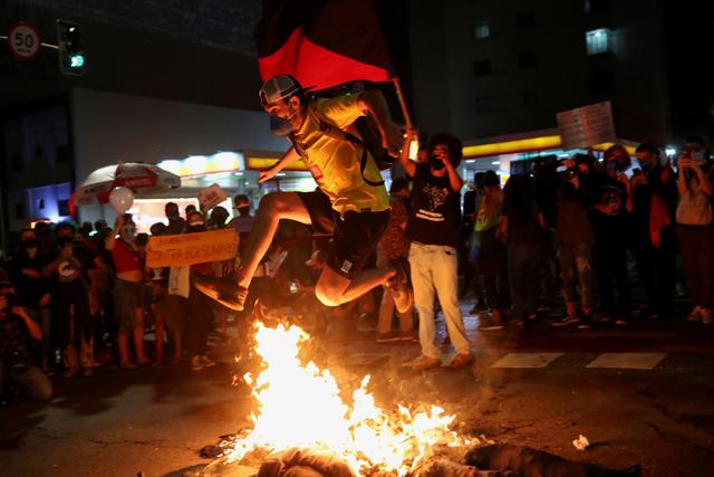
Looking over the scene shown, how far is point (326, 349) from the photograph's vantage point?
9367mm

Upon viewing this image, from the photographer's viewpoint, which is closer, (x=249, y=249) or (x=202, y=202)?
(x=249, y=249)

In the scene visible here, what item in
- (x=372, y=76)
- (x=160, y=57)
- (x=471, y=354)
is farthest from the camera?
(x=160, y=57)

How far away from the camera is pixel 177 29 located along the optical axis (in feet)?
106

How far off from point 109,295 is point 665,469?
834 centimetres

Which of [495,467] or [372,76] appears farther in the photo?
[372,76]

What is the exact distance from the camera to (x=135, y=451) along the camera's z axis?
18.4 ft

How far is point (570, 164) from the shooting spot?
9414 millimetres

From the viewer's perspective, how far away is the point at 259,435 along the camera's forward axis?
518 cm

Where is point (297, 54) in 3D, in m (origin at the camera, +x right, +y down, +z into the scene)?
(-0.58, -1.79, 6.59)

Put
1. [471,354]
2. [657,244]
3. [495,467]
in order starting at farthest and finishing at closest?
[657,244] → [471,354] → [495,467]

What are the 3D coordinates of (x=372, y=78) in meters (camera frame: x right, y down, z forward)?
(0.14, -1.46, 6.23)

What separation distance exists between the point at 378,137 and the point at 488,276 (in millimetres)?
5433

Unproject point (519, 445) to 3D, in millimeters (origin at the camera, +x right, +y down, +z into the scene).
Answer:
(1166, 1483, 4879)

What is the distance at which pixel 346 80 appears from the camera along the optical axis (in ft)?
21.4

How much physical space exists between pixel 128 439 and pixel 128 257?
4.19 metres

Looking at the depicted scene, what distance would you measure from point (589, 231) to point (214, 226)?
5.35m

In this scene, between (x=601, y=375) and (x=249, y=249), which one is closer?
(x=249, y=249)

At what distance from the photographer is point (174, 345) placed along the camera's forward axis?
9.98 metres

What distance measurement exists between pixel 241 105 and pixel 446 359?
28.0 meters

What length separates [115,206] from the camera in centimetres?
1102

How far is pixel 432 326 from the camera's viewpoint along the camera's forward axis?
24.8ft

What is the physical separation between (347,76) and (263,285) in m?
2.21
